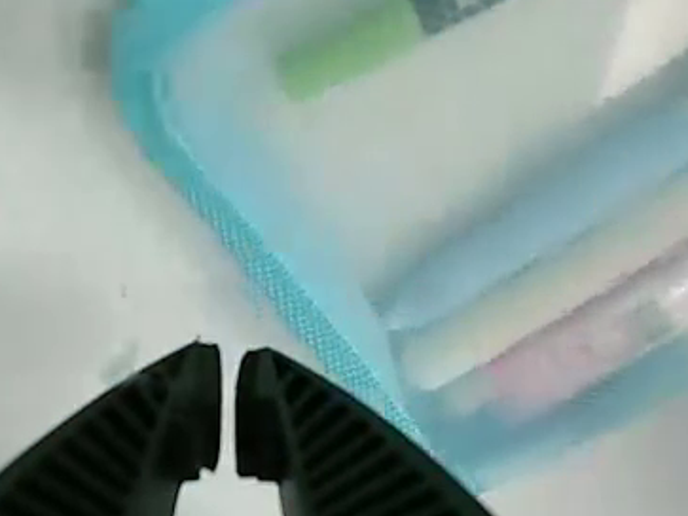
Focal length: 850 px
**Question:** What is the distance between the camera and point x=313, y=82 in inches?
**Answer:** 6.9

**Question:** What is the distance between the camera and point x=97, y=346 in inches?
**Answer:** 7.8

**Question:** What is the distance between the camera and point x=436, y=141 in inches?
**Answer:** 7.2

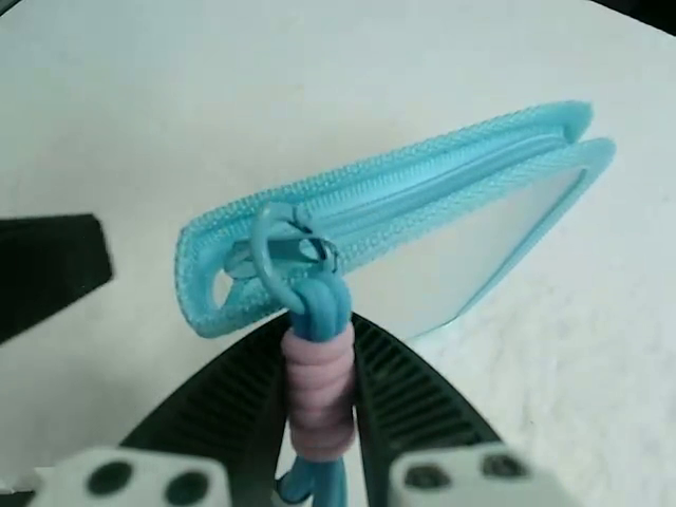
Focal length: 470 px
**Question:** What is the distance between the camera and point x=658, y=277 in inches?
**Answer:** 12.2

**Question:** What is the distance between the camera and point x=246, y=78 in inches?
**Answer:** 16.4

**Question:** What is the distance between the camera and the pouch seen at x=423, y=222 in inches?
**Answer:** 5.1

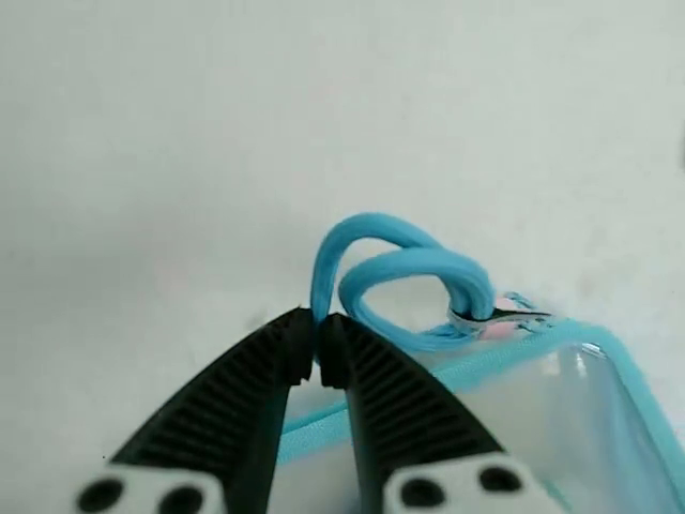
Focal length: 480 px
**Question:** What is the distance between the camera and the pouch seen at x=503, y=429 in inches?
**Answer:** 9.1

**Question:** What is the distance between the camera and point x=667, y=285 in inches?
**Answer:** 9.5

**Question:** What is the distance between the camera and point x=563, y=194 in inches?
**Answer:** 9.6

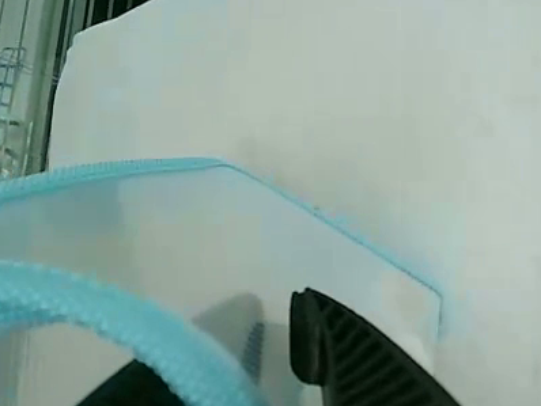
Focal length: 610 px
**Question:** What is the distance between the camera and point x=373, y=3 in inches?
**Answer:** 13.0

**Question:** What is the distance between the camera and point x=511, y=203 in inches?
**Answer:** 10.0

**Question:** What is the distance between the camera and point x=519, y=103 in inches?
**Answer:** 10.3

